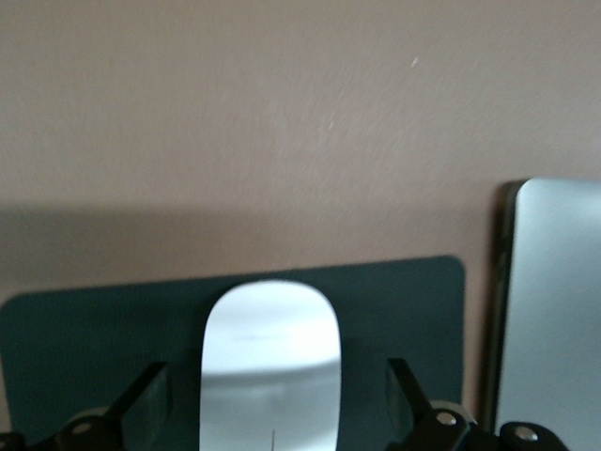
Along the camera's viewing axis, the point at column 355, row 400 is 17.8 centimeters out.
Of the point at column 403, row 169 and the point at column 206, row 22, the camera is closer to the point at column 206, row 22.
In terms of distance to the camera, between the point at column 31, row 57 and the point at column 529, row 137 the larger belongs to the point at column 529, row 137.
